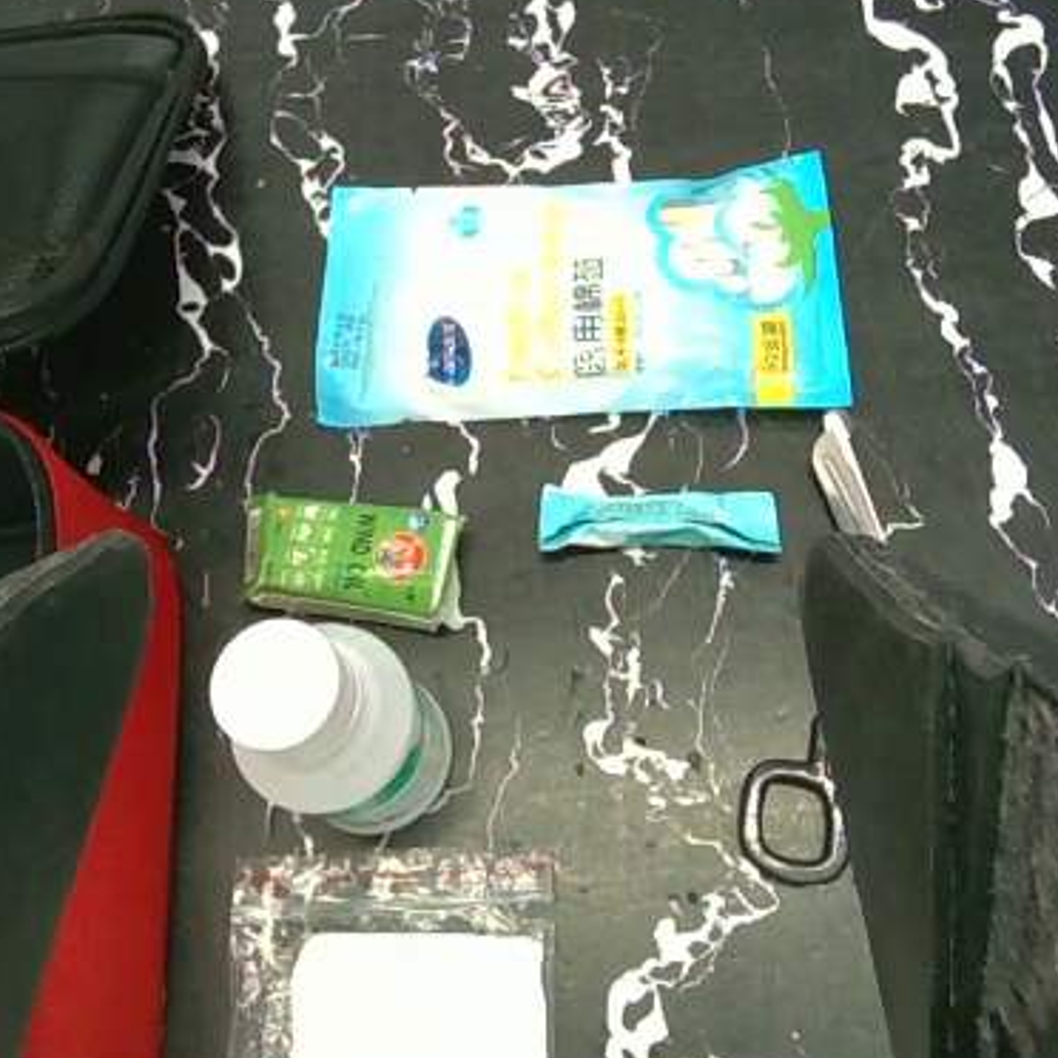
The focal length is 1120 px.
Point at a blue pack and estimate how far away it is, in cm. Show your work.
Pixel: (681, 294)
Edge pixels: (320, 318), (837, 279)
Size in the image = sqrt((837 - 320)^2 + (318 - 279)^2) = 518 px
Physical size: about 17.6 cm
Distance = focal length * physical size / size in the image = 1120 * 17.6 / 518 = 38.1 cm
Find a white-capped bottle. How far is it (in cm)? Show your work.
Pixel: (325, 720)
Edge pixels: (298, 812), (364, 631)
Size in the image = sqrt((364 - 298)^2 + (812 - 631)^2) = 193 px
Physical size: about 4.5 cm
Distance = focal length * physical size / size in the image = 1120 * 4.5 / 193 = 26.1 cm
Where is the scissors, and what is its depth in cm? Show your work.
Pixel: (806, 772)
Edge pixels: (774, 759), (804, 887)
Size in the image = sqrt((804 - 774)^2 + (887 - 759)^2) = 131 px
Physical size: about 3.4 cm
Distance = focal length * physical size / size in the image = 1120 * 3.4 / 131 = 29.1 cm
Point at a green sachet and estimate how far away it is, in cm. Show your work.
Pixel: (345, 558)
Edge pixels: (250, 553), (456, 572)
Size in the image = sqrt((456 - 250)^2 + (572 - 553)^2) = 207 px
Physical size: about 6.3 cm
Distance = focal length * physical size / size in the image = 1120 * 6.3 / 207 = 34.1 cm
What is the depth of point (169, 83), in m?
0.402
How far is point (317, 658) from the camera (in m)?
0.243
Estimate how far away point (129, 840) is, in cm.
29.8
